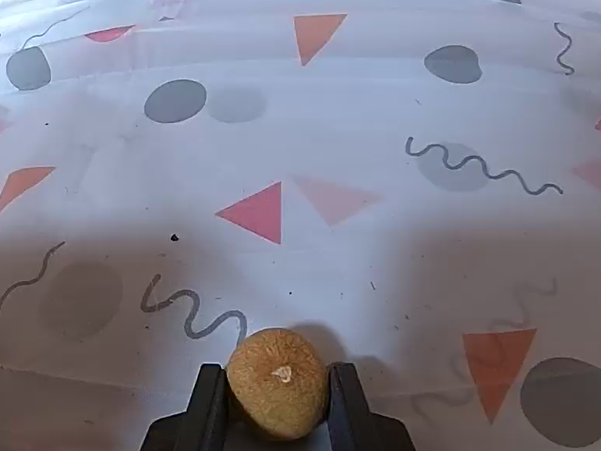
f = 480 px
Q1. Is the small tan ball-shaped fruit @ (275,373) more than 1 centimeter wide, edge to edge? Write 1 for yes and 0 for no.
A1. 1

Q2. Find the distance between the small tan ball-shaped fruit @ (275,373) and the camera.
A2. About 10.8 centimeters from the camera.

